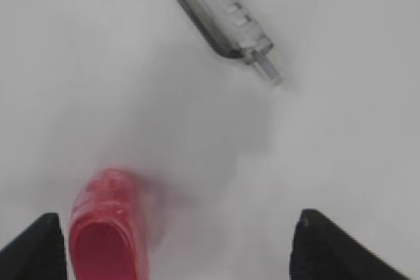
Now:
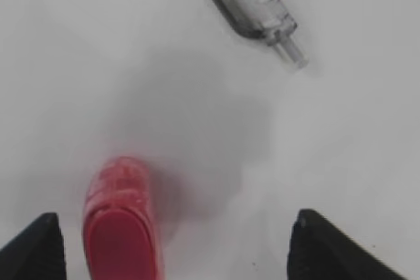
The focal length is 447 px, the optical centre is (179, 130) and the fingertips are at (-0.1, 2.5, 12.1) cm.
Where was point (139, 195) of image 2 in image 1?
[122, 206]
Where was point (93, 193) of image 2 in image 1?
[79, 204]
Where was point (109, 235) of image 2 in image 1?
[91, 244]
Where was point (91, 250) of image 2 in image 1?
[76, 257]
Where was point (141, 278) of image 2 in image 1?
out of view
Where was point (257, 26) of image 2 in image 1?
[235, 47]
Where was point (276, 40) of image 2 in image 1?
[253, 59]
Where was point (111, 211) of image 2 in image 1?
[94, 221]
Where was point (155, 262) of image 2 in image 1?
[136, 267]
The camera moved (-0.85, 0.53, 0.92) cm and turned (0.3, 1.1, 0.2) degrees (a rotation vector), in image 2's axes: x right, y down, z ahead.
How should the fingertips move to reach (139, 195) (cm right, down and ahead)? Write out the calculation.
In image 1: (122, 206)
Lens distortion: small
Corrected for the turn = (122, 206) rotated by (-0.3, -1.1, -0.2) degrees = (113, 209)
Shift in x = 113 − 139 = -26 px
Pixels from centre = 113 − 179 = -66 px
Depth = (focal length × move right − pixels from centre × move ahead) ÷ shift = (447 × (-0.85) − (-66) × 0.92) ÷ (-26) = (-379.95 − (-60.72)) ÷ (-26) = -319.23 ÷ (-26) = 12.3 cm
Right of the camera = (x − centre x) × depth ÷ focal length = (139 − 179) × 12.3 ÷ 447 = -1.1 cm
Down from the camera = (y − centre y) × depth ÷ focal length = (195 − 130) × 12.3 ÷ 447 = 1.8 cm
From the fingertips = (right, down, depth) − fingertips = (-1.1, 1.8, 12.3) − (-0.1, 2.5, 12.1) = (-1.0, -0.7, 0.2) cm
Between the fingers? maybe
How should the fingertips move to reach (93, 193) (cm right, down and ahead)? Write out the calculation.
In image 1: (79, 204)
Lens distortion: small
Corrected for the turn = (79, 204) rotated by (-0.3, -1.1, -0.2) degrees = (70, 207)
Shift in x = 70 − 93 = -23 px
Pixels from centre = 70 − 179 = -109 px
Depth = (focal length × move right − pixels from centre × move ahead) ÷ shift = (447 × (-0.85) − (-109) × 0.92) ÷ (-23) = (-379.95 − (-100.28)) ÷ (-23) = -279.67 ÷ (-23) = 12.2 cm
Right of the camera = (x − centre x) × depth ÷ focal length = (93 − 179) × 12.2 ÷ 447 = -2.3 cm
Down from the camera = (y − centre y) × depth ÷ focal length = (193 − 130) × 12.2 ÷ 447 = 1.7 cm
From the fingertips = (right, down, depth) − fingertips = (-2.3, 1.7, 12.2) − (-0.1, 2.5, 12.1) = (-2.2, -0.8, 0.1) cm
Between the fingers? maybe
